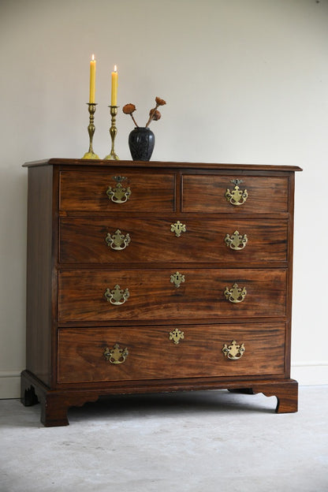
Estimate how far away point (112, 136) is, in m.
3.488
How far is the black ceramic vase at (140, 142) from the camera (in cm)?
335.5
